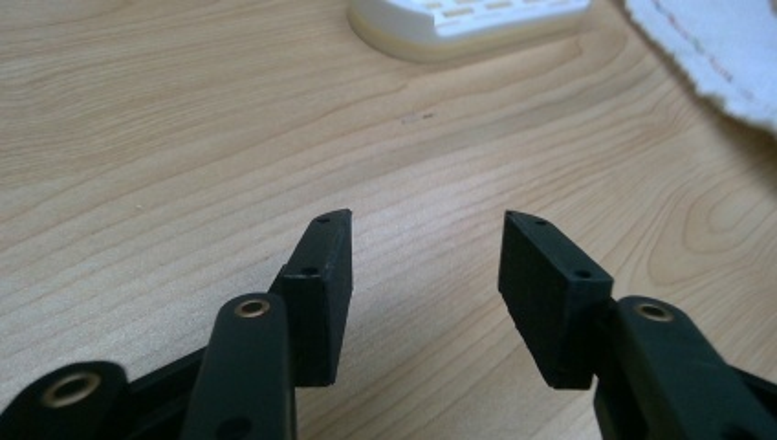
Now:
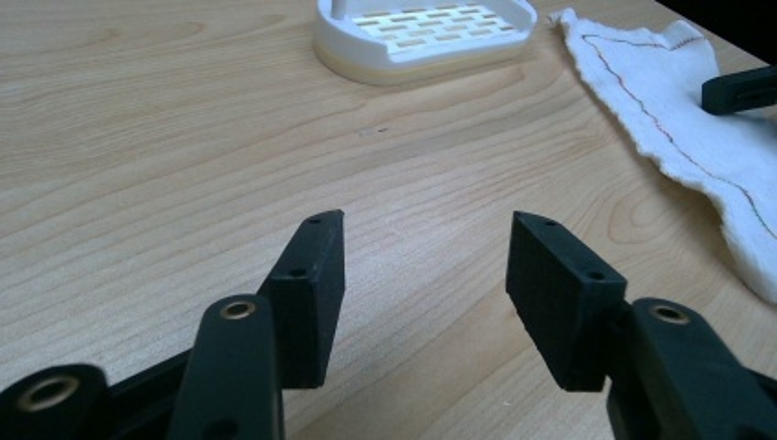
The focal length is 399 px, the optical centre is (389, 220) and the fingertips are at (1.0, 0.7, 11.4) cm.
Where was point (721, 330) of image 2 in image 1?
out of view
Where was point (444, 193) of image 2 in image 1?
[498, 192]
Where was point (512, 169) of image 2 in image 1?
[572, 163]
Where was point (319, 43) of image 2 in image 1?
[355, 12]
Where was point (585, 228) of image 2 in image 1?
[657, 234]
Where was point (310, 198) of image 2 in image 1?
[350, 199]
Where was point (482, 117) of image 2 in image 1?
[537, 100]
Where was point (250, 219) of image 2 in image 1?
[283, 223]
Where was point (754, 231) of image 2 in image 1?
out of view
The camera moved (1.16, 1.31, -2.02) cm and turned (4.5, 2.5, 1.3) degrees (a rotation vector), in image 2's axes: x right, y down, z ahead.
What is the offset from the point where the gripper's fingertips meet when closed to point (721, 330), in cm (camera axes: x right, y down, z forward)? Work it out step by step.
Same point in image 1: out of view, so can't triangulate
Estimated depth ≈ 17.2 cm
Right of the camera ≈ 14.5 cm
Down from the camera ≈ 4.8 cm
Offset = (right, down, depth) - fingertips = (14.5, 4.8, 17.2) - (1.0, 0.7, 11.4) = (13.5, 4.1, 5.8) cm
Between the fingers? no
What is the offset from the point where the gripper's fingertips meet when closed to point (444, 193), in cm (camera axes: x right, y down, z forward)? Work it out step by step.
Same point in image 1: (498, 192)
Lens distortion: small
Corrected for the turn = (498, 192) rotated by (-4.5, -2.5, -1.3) degrees = (479, 221)
Parallax in x = 479 - 444 = 35 px
Pixels from centre = 479 - 389 = 90 px
Depth = (focal length · move right - pixels from centre · move ahead) / parallax = (399 · 1.16 - 90 · (-2.02)) / 35 = (462.84 - (-181.8)) / 35 = 644.64 / 35 = 18.4 cm
Right of the camera = (x - centre x) · depth / focal length = (444 - 389) · 18.4 / 399 = 2.5 cm
Down from the camera = (y - centre y) · depth / focal length = (193 - 220) · 18.4 / 399 = -1.2 cm
Offset = (right, down, depth) - fingertips = (2.5, -1.2, 18.4) - (1.0, 0.7, 11.4) = (1.5, -1.9, 7.0) cm
Between the fingers? no
